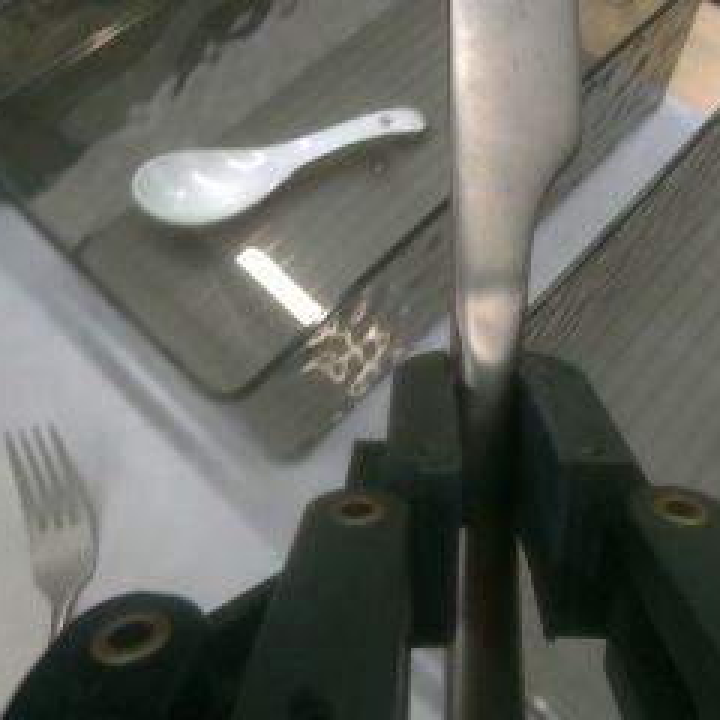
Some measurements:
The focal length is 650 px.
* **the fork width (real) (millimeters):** 25
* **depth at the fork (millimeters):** 253
